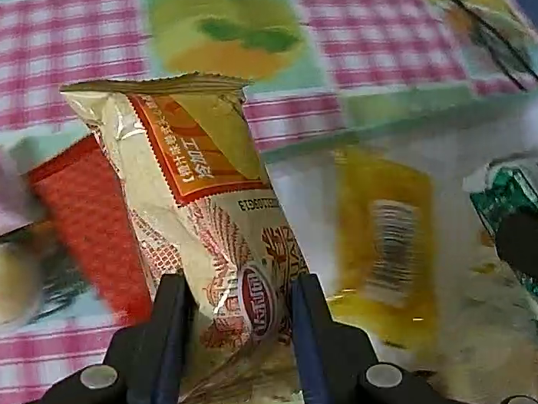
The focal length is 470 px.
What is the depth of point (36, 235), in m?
0.243
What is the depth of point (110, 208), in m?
0.244
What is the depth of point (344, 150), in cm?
26.1
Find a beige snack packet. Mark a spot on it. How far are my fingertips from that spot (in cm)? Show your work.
Where the fingertips would meet: pixel (233, 291), depth ≈ 13.1 cm
Beige snack packet: pixel (204, 210), depth ≈ 10.9 cm
Forward = object depth − fingertip depth = 10.9 − 13.1 = -2.2 cm
Right of the fingertips ≈ -0.7 cm
Down from the fingertips ≈ -2.5 cm
Total distance = √(forward² + right² + down²) = √((-2.2)² + (-0.7)² + (-2.5)²) = 3.4 cm
